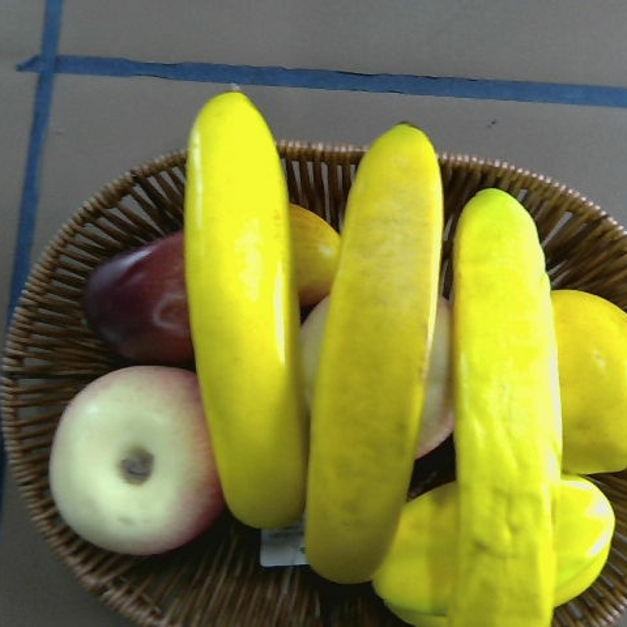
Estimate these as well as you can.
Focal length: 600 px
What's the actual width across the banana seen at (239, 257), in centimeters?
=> 3.9 centimeters
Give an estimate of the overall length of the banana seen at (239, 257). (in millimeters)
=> 174 millimeters
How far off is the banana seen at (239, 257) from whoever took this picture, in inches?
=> 8.6 inches
